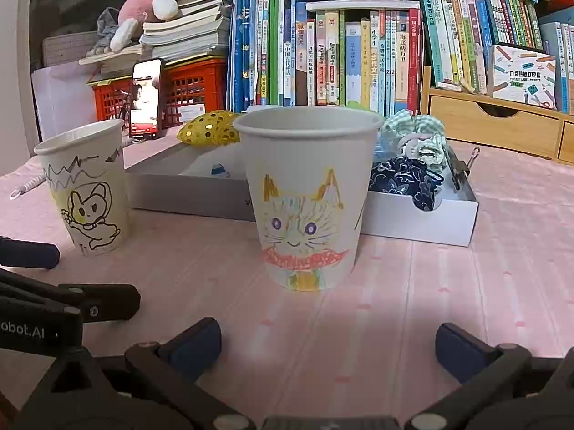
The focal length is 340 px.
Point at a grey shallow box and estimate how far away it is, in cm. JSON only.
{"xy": [426, 223], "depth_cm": 22.4}
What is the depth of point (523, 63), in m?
0.44
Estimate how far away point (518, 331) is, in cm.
15.6
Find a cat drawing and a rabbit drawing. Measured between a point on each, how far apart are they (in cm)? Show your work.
Cat drawing: at (307, 200), depth ≈ 15.3 cm
Rabbit drawing: at (90, 211), depth ≈ 19.4 cm
Gap in the image plane ≈ 15.9 cm
Depth gap = 19.4 - 15.3 = 4.1 cm
Straight-line distance = √(gap in the image plane² + depth gap²) = √(15.9² + 4.1²) = 16.4 cm
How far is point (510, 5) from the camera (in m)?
0.44
